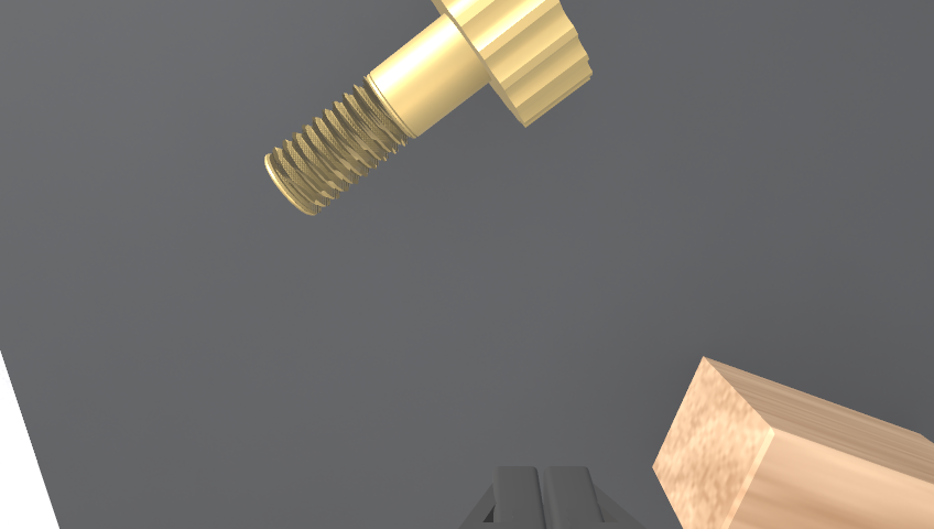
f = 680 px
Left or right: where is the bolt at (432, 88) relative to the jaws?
left
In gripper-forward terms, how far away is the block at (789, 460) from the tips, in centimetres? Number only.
0.8
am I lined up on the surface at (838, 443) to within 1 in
no
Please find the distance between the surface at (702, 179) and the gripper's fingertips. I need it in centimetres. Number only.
8.1
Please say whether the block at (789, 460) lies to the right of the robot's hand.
yes
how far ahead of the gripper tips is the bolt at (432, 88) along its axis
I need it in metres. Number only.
0.023
